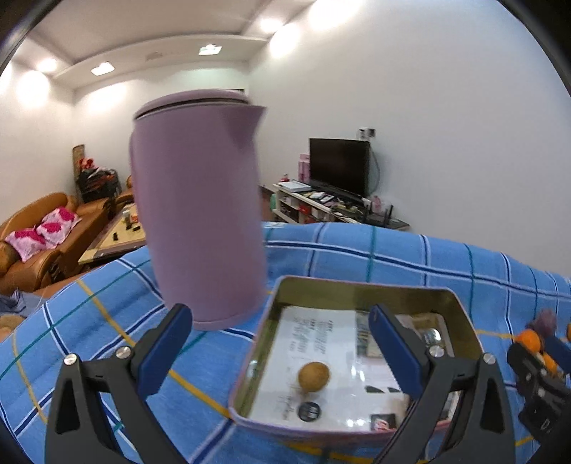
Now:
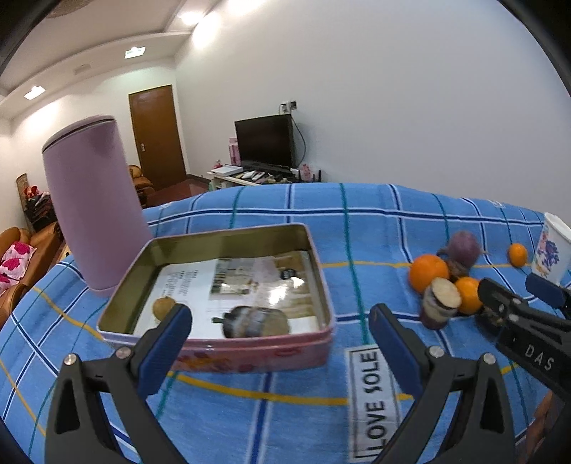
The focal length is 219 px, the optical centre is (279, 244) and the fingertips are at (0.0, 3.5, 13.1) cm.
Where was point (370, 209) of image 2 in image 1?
[490, 278]
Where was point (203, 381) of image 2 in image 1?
[360, 457]
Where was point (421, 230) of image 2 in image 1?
[520, 303]
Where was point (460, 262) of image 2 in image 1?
[544, 338]
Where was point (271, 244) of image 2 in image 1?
[406, 302]
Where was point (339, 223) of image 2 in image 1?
[466, 289]
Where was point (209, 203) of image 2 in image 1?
[340, 240]
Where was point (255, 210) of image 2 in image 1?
[393, 260]
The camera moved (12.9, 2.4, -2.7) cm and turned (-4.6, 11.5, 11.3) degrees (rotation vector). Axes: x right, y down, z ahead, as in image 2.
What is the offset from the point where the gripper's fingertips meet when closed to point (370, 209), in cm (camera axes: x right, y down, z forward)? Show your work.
Same point in image 1: (490, 278)
Lens distortion: too large to triangulate
Depth by eye ≈ 28.1 cm
Right of the camera ≈ 12.5 cm
Down from the camera ≈ -4.8 cm
Offset = (right, down, depth) - fingertips = (12.5, -4.8, 28.1) - (0.0, 3.5, 13.1) = (12.5, -8.3, 15.0) cm
Between the fingers? no
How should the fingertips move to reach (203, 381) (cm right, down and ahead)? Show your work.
Same point in image 1: (360, 457)
Lens distortion: too large to triangulate
Depth by eye ≈ 14.3 cm
Right of the camera ≈ -6.1 cm
Down from the camera ≈ 11.0 cm
Offset = (right, down, depth) - fingertips = (-6.1, 11.0, 14.3) - (0.0, 3.5, 13.1) = (-6.1, 7.5, 1.2) cm
Between the fingers? no
